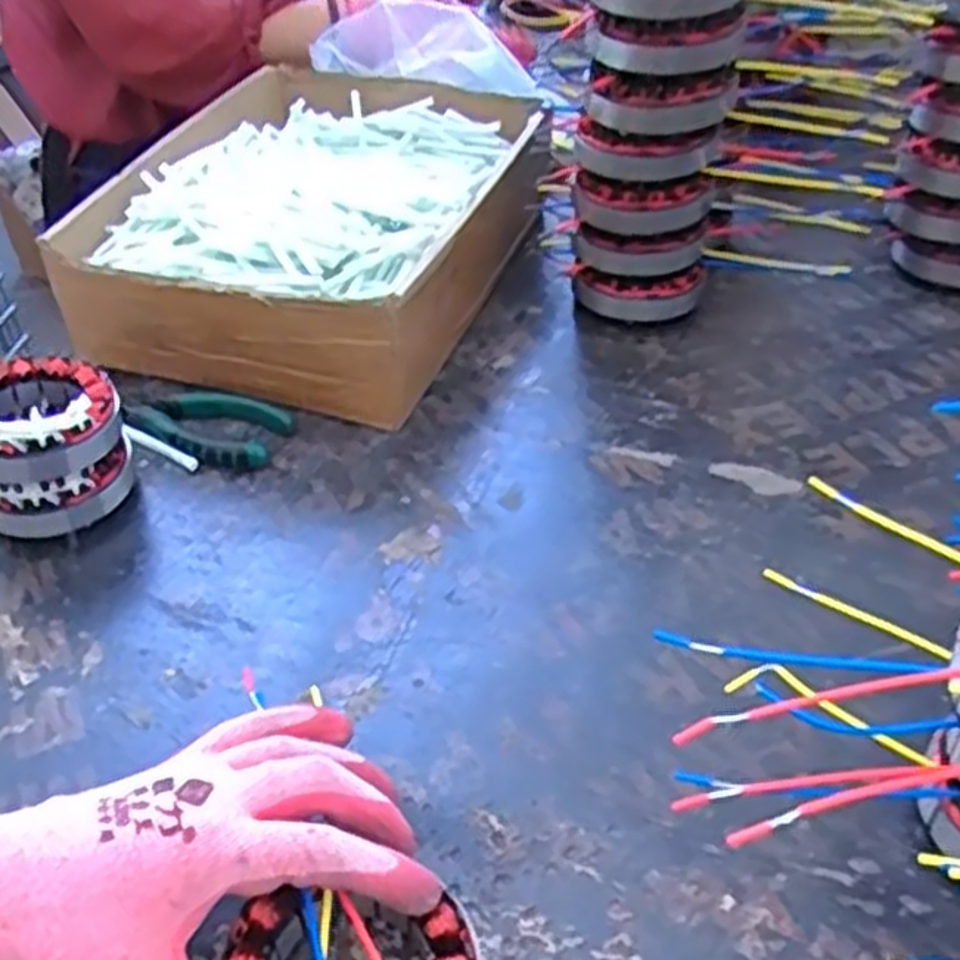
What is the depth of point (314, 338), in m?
0.662
